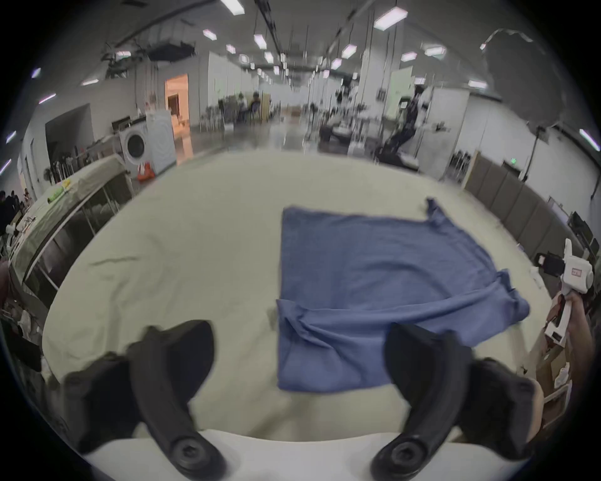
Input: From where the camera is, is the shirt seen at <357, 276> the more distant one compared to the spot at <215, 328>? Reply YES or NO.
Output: YES
